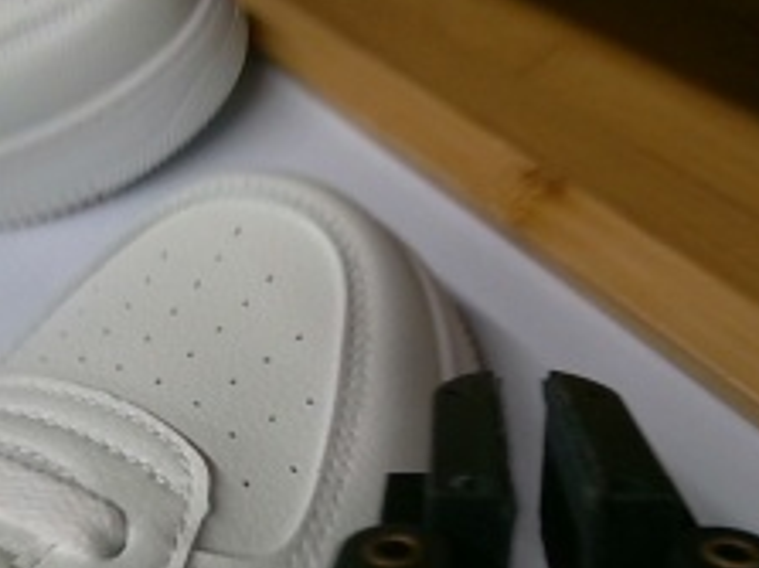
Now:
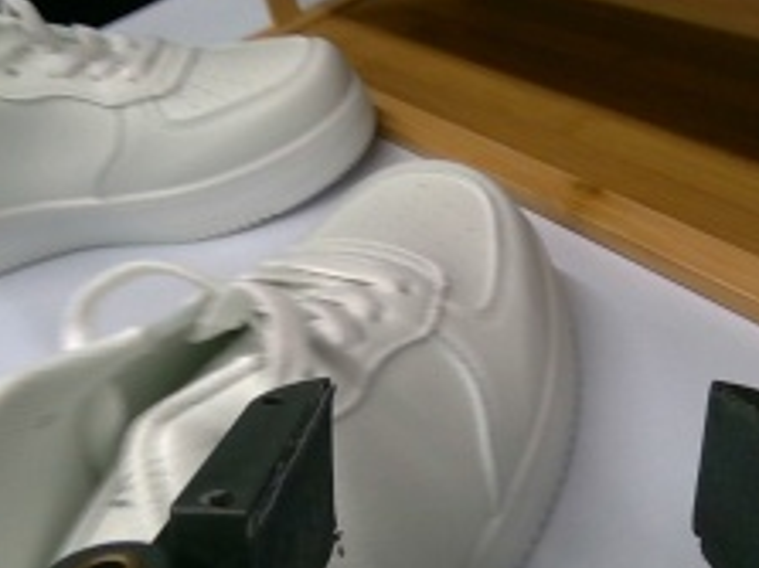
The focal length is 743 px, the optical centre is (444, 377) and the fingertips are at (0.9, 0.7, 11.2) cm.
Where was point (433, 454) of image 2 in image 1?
out of view
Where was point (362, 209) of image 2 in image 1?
[125, 279]
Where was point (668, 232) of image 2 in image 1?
[662, 277]
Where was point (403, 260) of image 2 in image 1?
[137, 443]
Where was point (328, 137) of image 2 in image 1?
[165, 80]
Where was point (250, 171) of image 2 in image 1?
[50, 134]
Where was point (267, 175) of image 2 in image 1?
[78, 138]
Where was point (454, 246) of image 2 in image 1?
[258, 386]
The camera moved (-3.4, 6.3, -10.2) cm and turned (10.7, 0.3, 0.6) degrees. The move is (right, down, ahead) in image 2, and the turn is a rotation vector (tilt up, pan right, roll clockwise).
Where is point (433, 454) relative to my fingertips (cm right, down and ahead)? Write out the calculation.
In image 1: out of view, so can't triangulate
Estimated depth: about 17.6 cm
Right of the camera = (x - centre x) * depth / focal length = (433 - 444) * 17.6 / 743 = -0.3 cm
Down from the camera = (y - centre y) * depth / focal length = (454 - 377) * 17.6 / 743 = 1.8 cm
From the fingertips = (right, down, depth) - fingertips = (-0.3, 1.8, 17.6) - (0.9, 0.7, 11.2) = (-1.2, 1.1, 6.4) cm
Between the fingers? no
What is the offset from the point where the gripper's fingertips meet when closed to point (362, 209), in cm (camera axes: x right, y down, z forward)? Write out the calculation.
In image 1: (125, 279)
Lens distortion: small
Without the rotation = (125, 279) rotated by (-10.7, -0.3, -0.6) degrees = (122, 422)
Disparity in x = 122 - 362 = -240 px
Pixels from centre = 122 - 444 = -322 px
Depth = (focal length * move right - pixels from centre * move ahead) / disparity = (743 * (-3.4) - (-322) * (-10.2)) / (-240) = (-2526.2 - 3284.4) / (-240) = -5810.6 / (-240) = 24.2 cm
Right of the camera = (x - centre x) * depth / focal length = (362 - 444) * 24.2 / 743 = -2.7 cm
Down from the camera = (y - centre y) * depth / focal length = (209 - 377) * 24.2 / 743 = -5.5 cm
From the fingertips = (right, down, depth) - fingertips = (-2.7, -5.5, 24.2) - (0.9, 0.7, 11.2) = (-3.6, -6.2, 13.0) cm
Between the fingers? no
